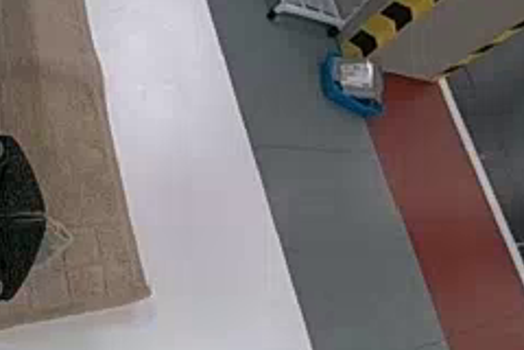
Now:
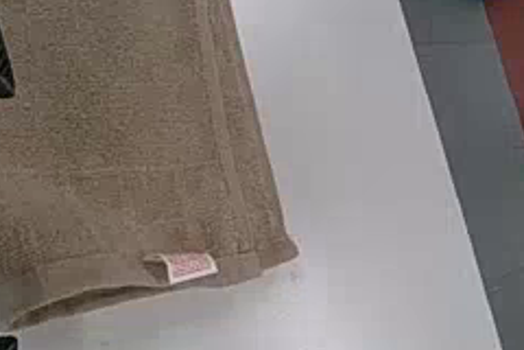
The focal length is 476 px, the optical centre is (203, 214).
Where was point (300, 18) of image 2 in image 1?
[165, 132]
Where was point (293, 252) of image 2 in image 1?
[147, 293]
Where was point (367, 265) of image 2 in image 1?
[212, 312]
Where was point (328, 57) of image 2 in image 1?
[186, 160]
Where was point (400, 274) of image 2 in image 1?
[238, 319]
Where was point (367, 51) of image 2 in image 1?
[217, 156]
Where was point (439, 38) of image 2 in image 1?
[330, 147]
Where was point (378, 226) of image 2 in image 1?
[221, 283]
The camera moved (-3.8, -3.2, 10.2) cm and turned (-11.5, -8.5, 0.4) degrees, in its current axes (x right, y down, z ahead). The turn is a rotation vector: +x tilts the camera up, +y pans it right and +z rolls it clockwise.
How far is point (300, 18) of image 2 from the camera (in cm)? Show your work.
Same point in image 1: (165, 132)
Lens distortion: small
With the camera's turn undone = (165, 132) rotated by (11.5, 8.5, -0.4) degrees = (235, 29)
Disparity in x = 235 - 300 = -65 px
Pixels from centre = 235 - 203 = 32 px
Depth = (focal length × move right - pixels from centre × move ahead) / disparity = (476 × (-3.8) - 32 × 10.2) / (-65) = (-1808.8 - 326.4) / (-65) = -2135.2 / (-65) = 32.8 cm
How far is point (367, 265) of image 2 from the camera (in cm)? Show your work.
Same point in image 1: (212, 312)
Lens distortion: small
With the camera's turn undone = (212, 312) rotated by (11.5, 8.5, -0.4) degrees = (283, 215)
Disparity in x = 283 - 367 = -84 px
Pixels from centre = 283 - 203 = 80 px
Depth = (focal length × move right - pixels from centre × move ahead) / disparity = (476 × (-3.8) - 80 × 10.2) / (-84) = (-1808.8 - 816) / (-84) = -2624.8 / (-84) = 31.2 cm
